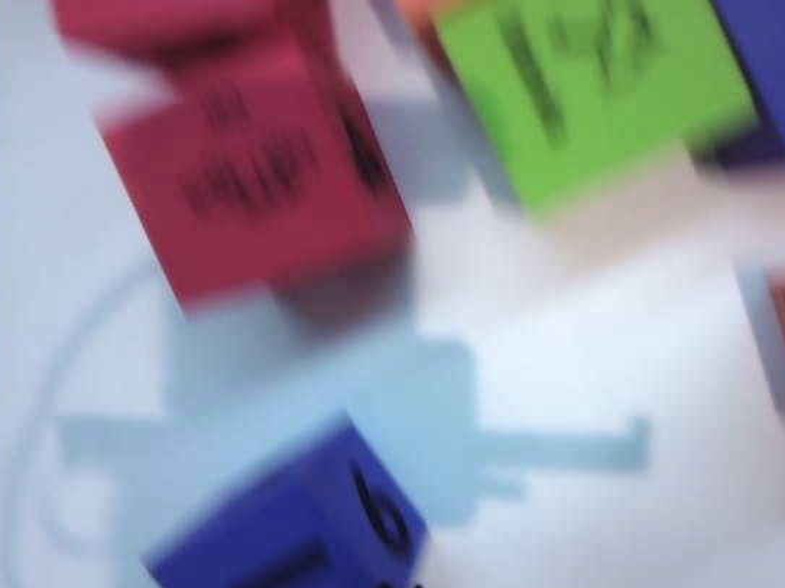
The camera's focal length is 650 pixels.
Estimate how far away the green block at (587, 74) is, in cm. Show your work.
Real size ≈ 5.0 cm
Endpoints: (480, 116), (719, 24)
Size in pixels = √((719 - 480)² + (116 - 24)²) = 256 px
Distance from the camera = focal length · real size / size in pixels = 650 · 5.0 / 256 = 12.7 cm
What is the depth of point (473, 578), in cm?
22.1
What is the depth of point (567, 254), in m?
0.193
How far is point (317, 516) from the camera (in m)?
0.164
